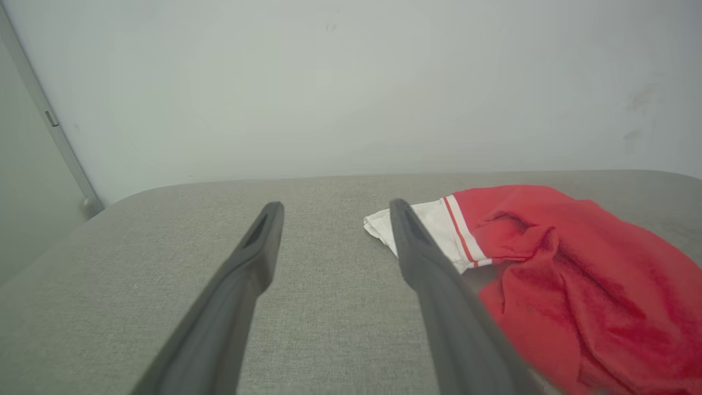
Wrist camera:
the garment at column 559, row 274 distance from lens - 0.197 m.
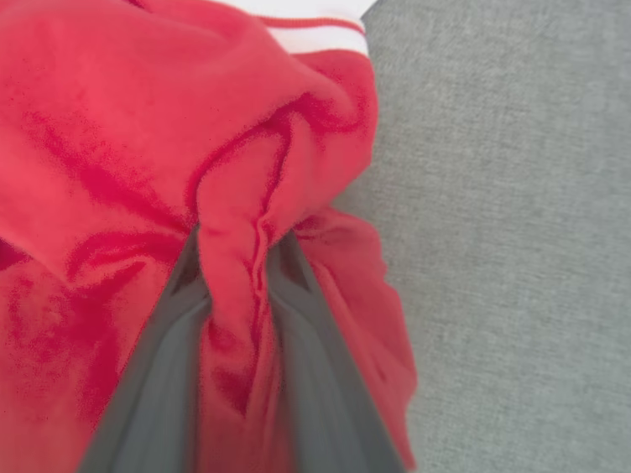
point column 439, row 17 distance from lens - 0.148 m.
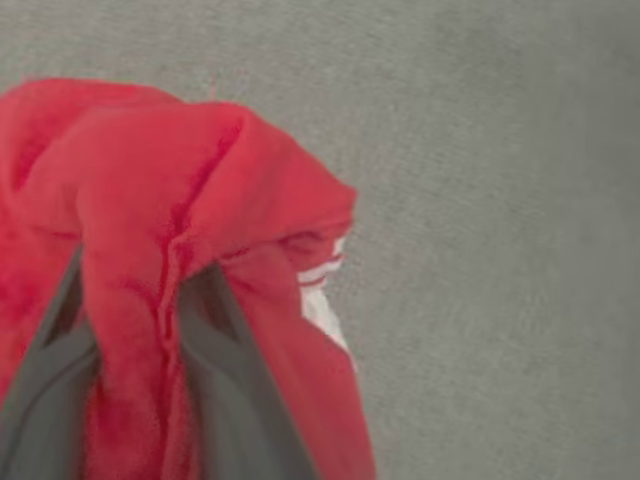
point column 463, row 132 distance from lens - 0.295 m.
